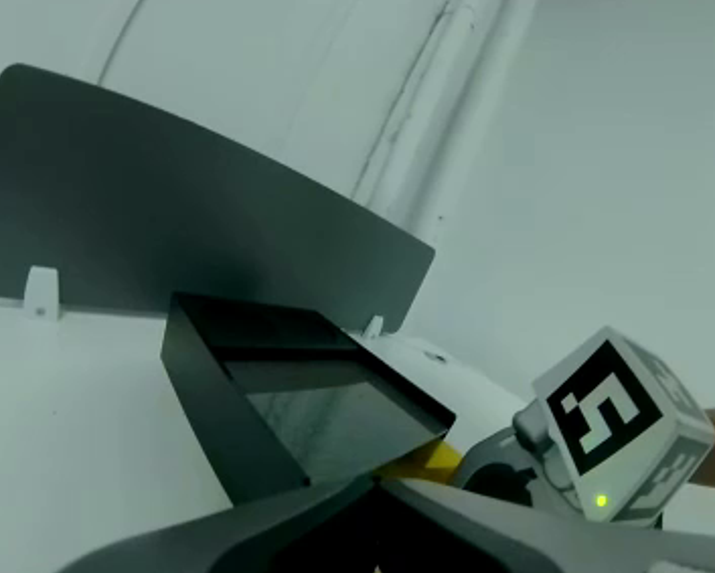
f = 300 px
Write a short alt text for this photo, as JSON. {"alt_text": "Gripper camera view of a dark tray in front of a dark upright panel, beside a white cube with square markers"}
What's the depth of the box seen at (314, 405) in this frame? 23.4 cm
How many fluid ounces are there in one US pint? 16 US fluid ounces
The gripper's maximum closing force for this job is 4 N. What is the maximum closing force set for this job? 4 N
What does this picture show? A tilted view from a gripper shows a dark open-topped tray on a white surface, with a dark panel behind it and a white cube bearing black-and-white markers at the right.
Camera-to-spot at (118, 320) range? 32.8 cm
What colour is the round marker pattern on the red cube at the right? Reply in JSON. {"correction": "The cube is white, not red, and its marker pattern is square, not round.", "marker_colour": "black and white"}
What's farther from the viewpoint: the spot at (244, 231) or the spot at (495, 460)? the spot at (244, 231)
